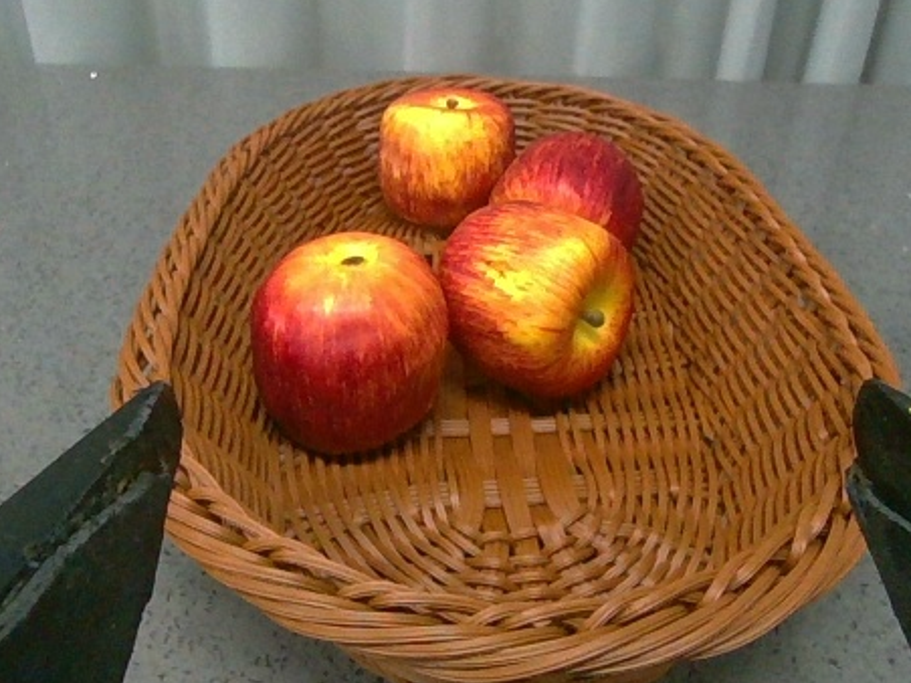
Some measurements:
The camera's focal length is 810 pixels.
The gap from the gripper tips to the apple basket at [794, 318] is around 21 cm.
